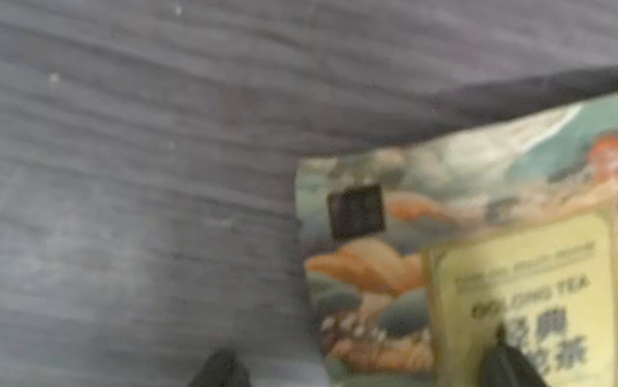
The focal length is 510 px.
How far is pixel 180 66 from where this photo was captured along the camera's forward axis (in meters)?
0.083

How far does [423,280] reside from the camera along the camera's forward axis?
3.62 inches

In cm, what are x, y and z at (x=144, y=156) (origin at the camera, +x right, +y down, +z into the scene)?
(-2.7, -0.6, 8.8)

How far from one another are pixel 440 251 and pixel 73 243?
0.062m

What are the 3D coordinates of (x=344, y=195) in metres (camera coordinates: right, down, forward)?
(0.006, 0.000, 0.089)

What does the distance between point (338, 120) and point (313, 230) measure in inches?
0.71

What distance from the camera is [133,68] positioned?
83 millimetres

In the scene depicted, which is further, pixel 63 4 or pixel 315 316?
pixel 315 316

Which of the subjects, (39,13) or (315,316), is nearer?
(39,13)

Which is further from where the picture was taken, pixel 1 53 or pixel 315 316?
pixel 315 316

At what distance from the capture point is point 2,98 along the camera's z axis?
0.083 m

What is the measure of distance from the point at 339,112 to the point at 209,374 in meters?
0.046

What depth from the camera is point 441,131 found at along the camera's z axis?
3.55 inches

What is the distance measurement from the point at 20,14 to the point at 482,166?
0.078m

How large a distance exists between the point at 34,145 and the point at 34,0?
0.021 meters

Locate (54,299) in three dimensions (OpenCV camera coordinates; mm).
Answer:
(-43, 16, 96)

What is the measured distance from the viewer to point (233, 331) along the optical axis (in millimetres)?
101

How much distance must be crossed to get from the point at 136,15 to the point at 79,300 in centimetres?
4.7

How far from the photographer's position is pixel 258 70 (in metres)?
0.084

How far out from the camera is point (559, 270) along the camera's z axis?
3.62 inches

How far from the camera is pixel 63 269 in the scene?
9.4 centimetres
